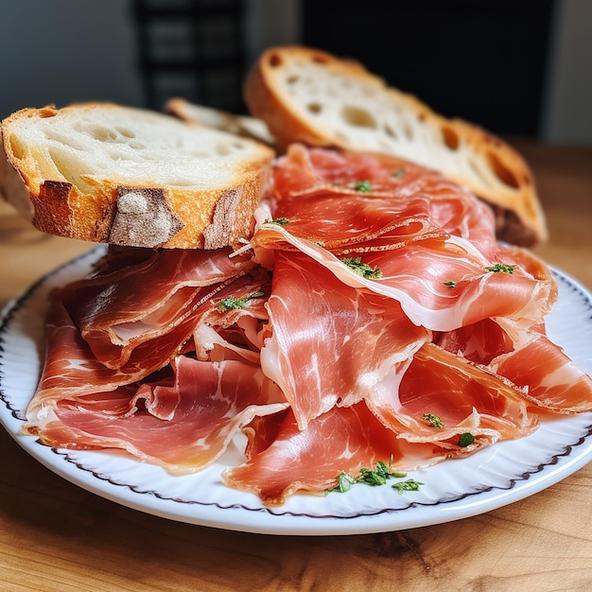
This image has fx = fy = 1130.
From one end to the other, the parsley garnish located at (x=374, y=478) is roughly 34mm.
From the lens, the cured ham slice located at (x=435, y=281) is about 440mm away.
